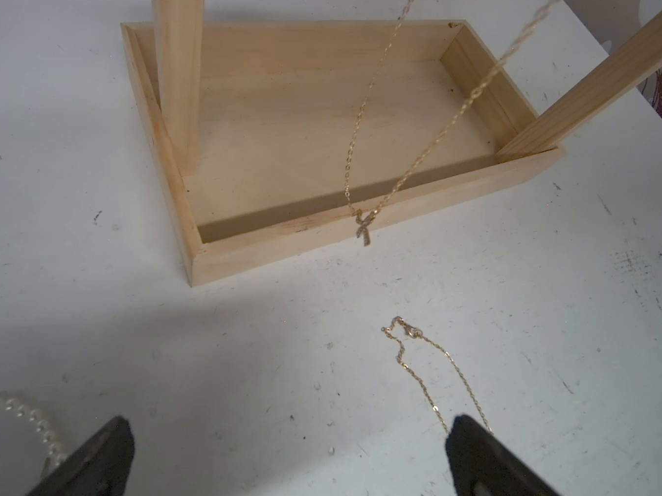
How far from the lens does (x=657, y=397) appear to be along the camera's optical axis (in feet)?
0.884

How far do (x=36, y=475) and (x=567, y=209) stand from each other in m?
0.406

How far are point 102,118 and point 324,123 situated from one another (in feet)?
0.502

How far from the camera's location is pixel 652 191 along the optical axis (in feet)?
1.288

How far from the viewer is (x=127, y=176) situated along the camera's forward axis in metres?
0.183

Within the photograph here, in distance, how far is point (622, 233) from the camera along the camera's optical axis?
0.341m

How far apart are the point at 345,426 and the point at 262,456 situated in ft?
0.149

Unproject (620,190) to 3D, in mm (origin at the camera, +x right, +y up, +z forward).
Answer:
(286, 54, 371)

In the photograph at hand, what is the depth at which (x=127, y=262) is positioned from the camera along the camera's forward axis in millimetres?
165

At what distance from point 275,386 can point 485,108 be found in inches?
11.69

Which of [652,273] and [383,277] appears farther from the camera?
[652,273]

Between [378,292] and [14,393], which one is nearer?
[14,393]

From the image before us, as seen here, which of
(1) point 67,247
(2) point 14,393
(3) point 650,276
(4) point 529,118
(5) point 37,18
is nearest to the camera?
(2) point 14,393

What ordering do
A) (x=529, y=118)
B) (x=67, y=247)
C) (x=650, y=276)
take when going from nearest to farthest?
1. (x=67, y=247)
2. (x=529, y=118)
3. (x=650, y=276)

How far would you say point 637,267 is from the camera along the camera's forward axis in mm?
326

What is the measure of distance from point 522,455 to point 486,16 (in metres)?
0.449

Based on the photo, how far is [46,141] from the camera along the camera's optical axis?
17.2 centimetres

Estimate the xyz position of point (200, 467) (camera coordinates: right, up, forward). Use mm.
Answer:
(-60, -93, 144)

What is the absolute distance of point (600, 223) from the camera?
0.335m

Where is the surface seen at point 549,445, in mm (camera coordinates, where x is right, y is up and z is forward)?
(129, -112, 219)

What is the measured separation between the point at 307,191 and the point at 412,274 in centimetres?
8.8

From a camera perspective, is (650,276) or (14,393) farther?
(650,276)

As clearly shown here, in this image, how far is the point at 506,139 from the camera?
12.53 inches
